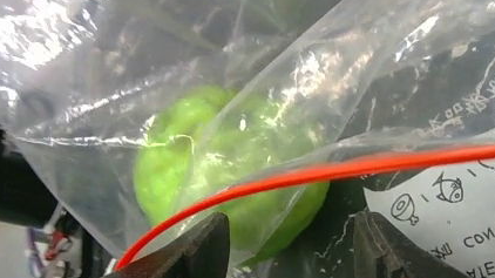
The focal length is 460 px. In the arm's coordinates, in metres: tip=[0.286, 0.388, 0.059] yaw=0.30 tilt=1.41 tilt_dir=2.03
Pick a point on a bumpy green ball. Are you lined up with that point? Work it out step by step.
Bumpy green ball: pixel (170, 175)
Spot straight below the gripper: (368, 248)
Gap right in the picture ≈ -0.046 m
Gap up in the picture ≈ 0.025 m
Picture right, in the arm's axes = (cos(yaw), sin(yaw)) = (cos(0.30), sin(0.30)) = (0.955, 0.296)
Picture up, in the arm's axes = (-sin(yaw), cos(yaw)) = (-0.296, 0.955)
Move = gap right · picture right + gap up · picture up = -0.046 · (0.955, 0.296) + 0.025 · (-0.296, 0.955) = (-0.051, 0.010) m
New position = tip + move = (0.286, 0.388) + (-0.051, 0.010) = (0.235, 0.398) m
Distance to move = √((-0.051)² + 0.010²) = 0.052 m
Lined up (within 0.02 m)? 0.052 ≥ 0.02, so no
